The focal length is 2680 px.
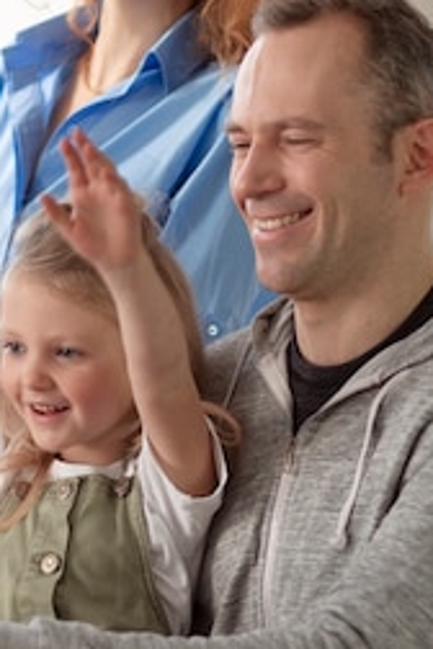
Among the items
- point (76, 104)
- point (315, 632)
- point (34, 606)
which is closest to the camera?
point (315, 632)

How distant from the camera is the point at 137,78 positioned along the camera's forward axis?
8.83 feet

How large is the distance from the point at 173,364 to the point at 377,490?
222mm

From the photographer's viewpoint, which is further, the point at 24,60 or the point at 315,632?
the point at 24,60

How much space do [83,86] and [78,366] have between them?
585mm

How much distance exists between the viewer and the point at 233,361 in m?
2.32

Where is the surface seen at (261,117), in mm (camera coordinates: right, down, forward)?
(37, -170, 2195)

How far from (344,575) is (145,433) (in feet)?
0.98

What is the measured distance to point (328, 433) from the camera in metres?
2.16

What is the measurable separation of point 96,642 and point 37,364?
0.51 meters

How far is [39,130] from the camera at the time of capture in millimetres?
2791

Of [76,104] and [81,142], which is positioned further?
[76,104]

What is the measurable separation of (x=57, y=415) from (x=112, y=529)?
123 mm

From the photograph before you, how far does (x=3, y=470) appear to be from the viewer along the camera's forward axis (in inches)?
92.1

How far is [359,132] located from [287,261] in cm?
12

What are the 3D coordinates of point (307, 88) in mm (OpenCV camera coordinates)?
(74, -191, 2179)

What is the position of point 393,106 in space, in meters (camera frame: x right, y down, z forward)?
(0.14, -0.18, 2.19)

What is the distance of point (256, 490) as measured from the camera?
2204 mm

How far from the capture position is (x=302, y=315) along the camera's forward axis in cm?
223

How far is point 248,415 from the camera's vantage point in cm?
225

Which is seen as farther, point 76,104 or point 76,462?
point 76,104

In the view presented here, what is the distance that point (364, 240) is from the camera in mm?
2174

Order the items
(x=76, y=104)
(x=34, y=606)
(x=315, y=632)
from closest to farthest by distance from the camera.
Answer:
(x=315, y=632)
(x=34, y=606)
(x=76, y=104)
